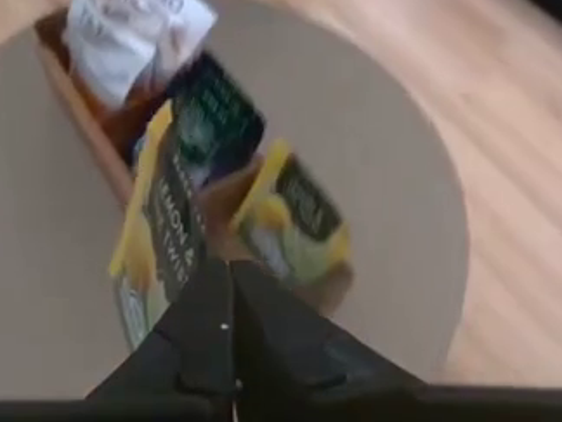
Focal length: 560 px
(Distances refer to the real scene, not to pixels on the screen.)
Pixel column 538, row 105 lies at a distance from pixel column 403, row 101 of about 93mm.
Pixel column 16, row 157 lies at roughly 367mm from the camera.
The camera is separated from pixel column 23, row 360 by 306mm.
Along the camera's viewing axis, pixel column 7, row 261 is 332mm out.
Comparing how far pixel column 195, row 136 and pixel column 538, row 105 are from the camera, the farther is pixel column 538, row 105.
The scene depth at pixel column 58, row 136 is 379mm.
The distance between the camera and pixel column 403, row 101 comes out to 417mm.
